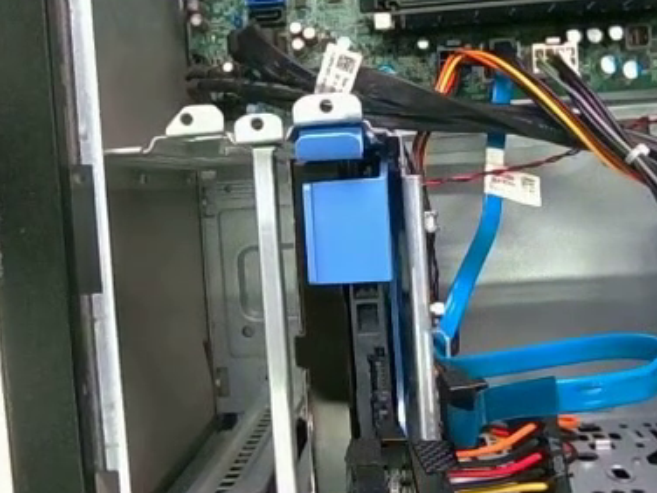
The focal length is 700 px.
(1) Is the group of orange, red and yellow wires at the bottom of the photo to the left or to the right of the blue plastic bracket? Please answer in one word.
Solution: Right
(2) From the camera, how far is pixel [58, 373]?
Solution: Its depth is about 171 millimeters.
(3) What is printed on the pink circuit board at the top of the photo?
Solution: The circuit board is green, not pink.
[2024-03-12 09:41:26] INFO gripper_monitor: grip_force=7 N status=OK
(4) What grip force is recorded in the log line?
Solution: 7 N
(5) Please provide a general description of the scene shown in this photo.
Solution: The photo shows the inside of an open computer case, with part of a green circuit board visible along the top. A blue plastic bracket sits in a metal frame near the centre, beside an empty metal bay on the left. Black cables, coloured wires and a flat blue cable run through the right side of the case.
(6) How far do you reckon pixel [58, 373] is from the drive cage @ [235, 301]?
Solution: Around 171 millimeters.
